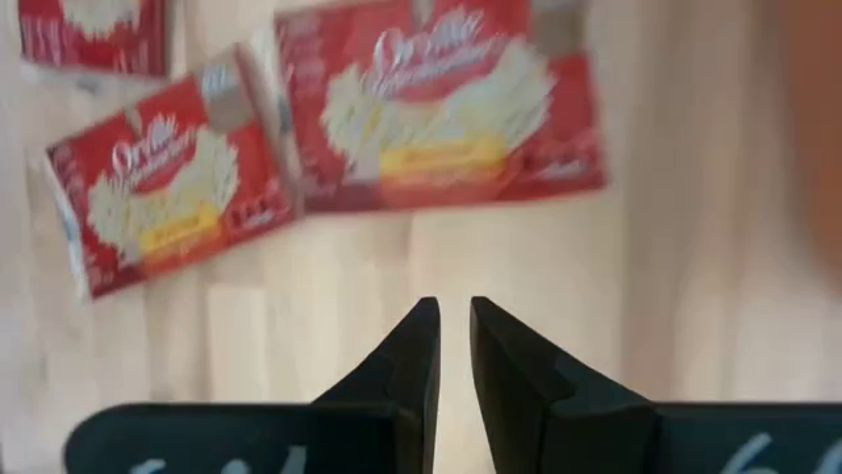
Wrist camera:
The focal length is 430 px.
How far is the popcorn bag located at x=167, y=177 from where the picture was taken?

about 0.261 m

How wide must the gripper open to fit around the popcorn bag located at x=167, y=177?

about 0.104 m

